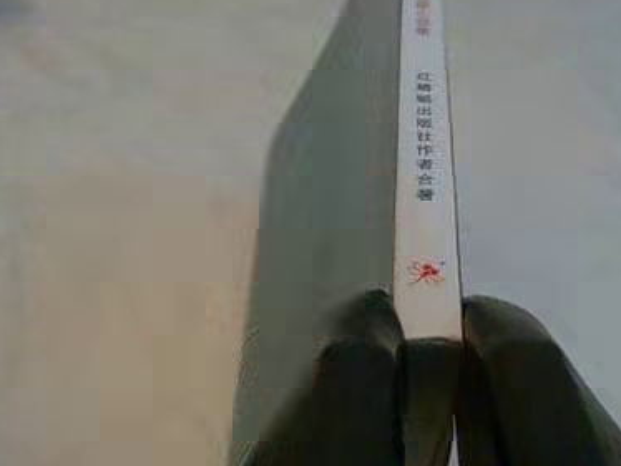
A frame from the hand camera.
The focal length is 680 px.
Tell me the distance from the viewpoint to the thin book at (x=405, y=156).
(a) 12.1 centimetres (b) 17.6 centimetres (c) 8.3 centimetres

a

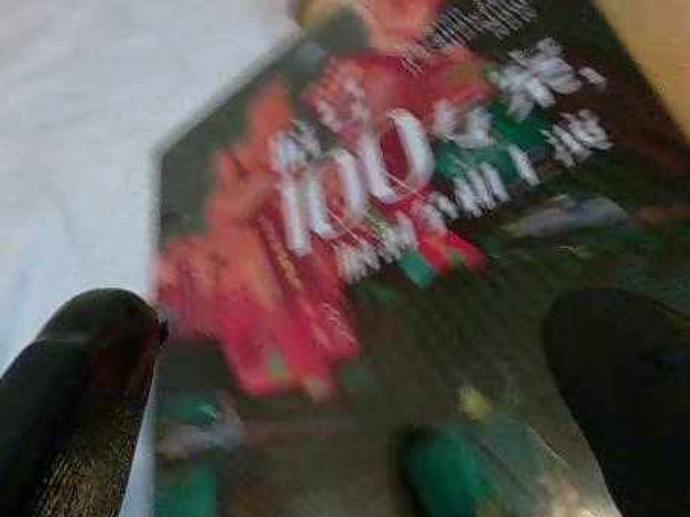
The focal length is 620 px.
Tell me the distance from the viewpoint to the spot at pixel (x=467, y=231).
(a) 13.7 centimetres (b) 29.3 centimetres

a

